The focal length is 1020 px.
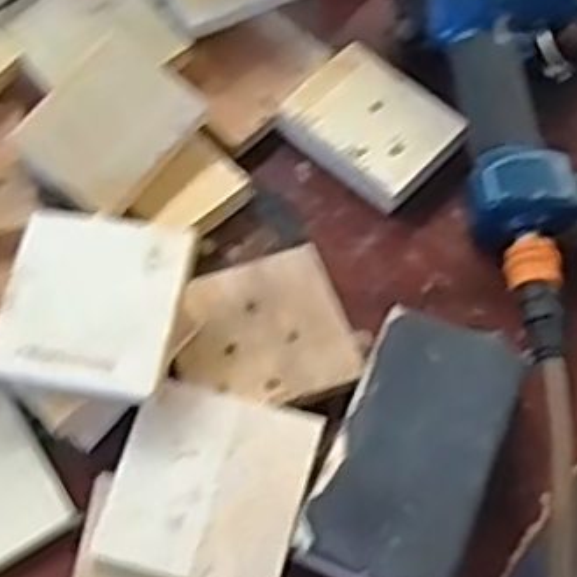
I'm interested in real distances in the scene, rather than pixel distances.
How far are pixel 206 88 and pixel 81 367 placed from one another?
7.75 inches

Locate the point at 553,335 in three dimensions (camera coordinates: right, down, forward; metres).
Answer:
(0.134, 0.024, 0.525)

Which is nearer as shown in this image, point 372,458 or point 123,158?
point 372,458

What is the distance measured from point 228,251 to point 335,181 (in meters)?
0.077

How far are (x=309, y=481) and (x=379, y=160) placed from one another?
0.641 ft

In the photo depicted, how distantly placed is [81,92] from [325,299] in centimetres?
17.8

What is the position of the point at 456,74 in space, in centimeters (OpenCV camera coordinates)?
(9.9, -12.6, 60.1)

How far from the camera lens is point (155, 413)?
497 mm

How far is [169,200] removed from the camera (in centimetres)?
57.5

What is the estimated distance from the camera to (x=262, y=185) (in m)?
0.598

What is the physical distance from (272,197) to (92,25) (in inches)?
5.89

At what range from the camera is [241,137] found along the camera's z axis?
23.29 inches

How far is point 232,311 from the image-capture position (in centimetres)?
54.1

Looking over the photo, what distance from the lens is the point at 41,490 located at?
19.75 inches

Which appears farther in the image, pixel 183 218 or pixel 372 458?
pixel 183 218

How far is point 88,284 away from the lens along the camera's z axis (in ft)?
1.674

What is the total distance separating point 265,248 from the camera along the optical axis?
574mm

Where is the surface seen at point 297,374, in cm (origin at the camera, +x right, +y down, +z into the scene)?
(0.4, 4.4, 52.6)

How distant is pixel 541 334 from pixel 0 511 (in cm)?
28.5

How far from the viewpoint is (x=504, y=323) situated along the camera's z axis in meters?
0.556

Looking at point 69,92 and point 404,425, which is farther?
point 69,92
